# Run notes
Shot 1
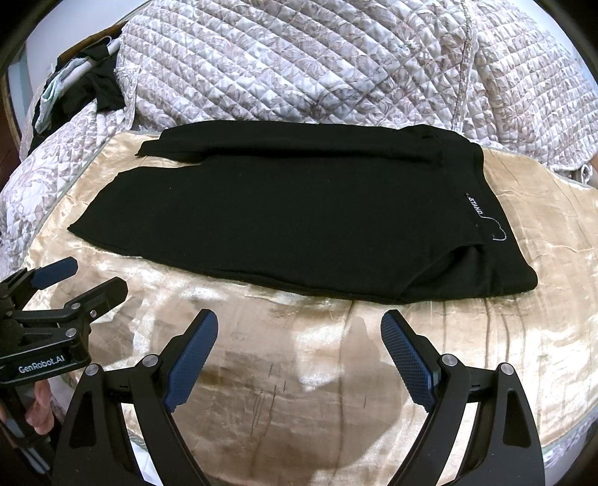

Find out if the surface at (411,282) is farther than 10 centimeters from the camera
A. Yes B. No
A.
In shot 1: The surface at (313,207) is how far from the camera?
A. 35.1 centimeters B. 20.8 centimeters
B.
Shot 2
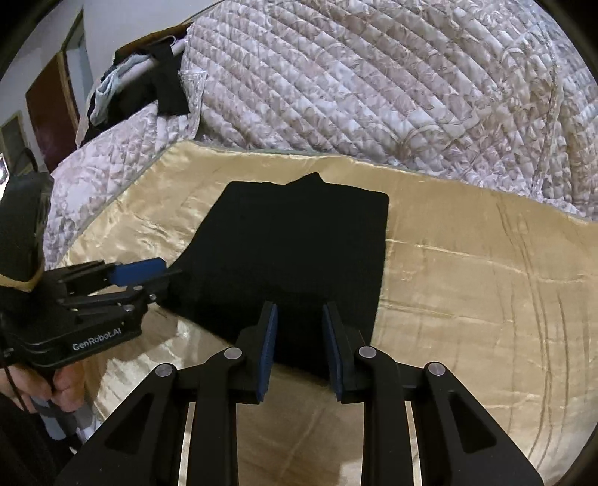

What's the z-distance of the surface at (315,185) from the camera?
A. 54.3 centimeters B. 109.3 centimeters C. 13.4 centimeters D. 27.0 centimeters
D.
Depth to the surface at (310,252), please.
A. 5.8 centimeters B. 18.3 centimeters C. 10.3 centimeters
B.
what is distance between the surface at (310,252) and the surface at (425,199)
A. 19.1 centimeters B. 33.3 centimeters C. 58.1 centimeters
A.
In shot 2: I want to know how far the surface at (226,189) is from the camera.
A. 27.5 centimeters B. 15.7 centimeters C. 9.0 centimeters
A.
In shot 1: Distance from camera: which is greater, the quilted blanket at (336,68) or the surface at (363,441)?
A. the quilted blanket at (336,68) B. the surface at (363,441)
A.
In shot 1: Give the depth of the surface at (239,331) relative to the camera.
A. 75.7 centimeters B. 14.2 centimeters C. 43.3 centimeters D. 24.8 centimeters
B.
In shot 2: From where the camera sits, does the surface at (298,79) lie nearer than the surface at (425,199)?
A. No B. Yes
A.
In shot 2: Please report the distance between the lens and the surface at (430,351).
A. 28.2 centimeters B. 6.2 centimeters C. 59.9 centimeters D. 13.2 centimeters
D.
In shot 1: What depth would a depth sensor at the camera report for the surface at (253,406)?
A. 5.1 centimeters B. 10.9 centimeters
B.
